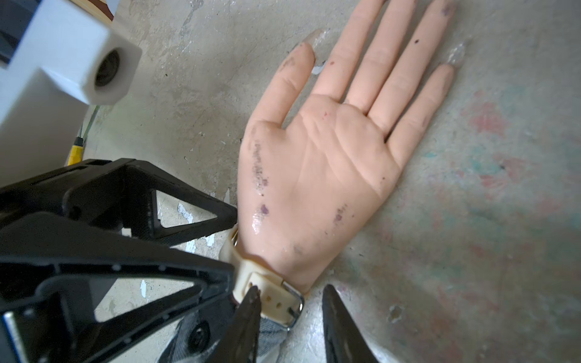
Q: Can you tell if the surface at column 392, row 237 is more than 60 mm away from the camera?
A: Yes
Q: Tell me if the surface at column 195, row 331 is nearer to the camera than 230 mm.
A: Yes
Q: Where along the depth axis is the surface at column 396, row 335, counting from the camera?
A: Approx. 108 mm
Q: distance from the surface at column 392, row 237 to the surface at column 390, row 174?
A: Approx. 34 mm
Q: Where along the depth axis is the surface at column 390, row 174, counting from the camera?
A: Approx. 110 mm
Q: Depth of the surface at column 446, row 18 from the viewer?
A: Approx. 111 mm
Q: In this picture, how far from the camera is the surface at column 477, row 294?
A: Approx. 96 mm
